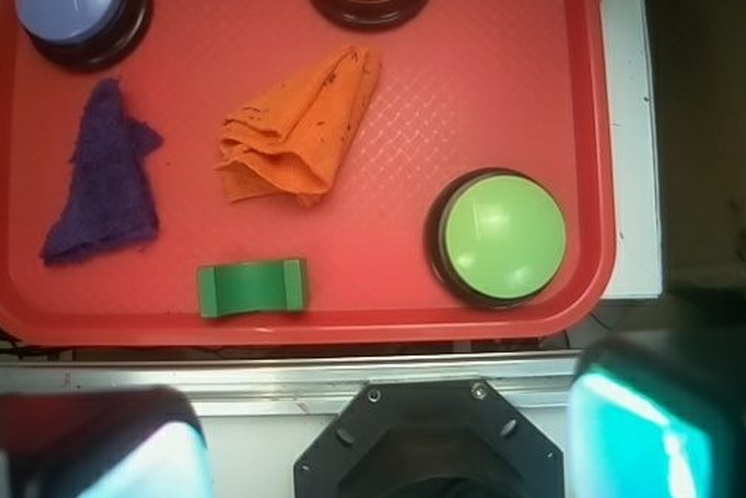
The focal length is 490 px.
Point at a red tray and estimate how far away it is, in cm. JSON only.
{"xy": [591, 105], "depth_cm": 30.6}
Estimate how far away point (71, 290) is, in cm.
29.9
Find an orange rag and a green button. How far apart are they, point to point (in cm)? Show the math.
Orange rag: at (295, 130), depth ≈ 26.2 cm
Green button: at (500, 237), depth ≈ 27.3 cm
Offset across the image ≈ 12.7 cm
Depth offset = 27.3 - 26.2 = 1.1 cm
Total distance = √(offset across the image² + depth offset²) = √(12.7² + 1.1²) = 12.7 cm
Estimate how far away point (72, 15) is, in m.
0.29
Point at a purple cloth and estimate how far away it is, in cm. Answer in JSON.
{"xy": [102, 177], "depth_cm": 29.4}
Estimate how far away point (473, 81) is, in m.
0.31
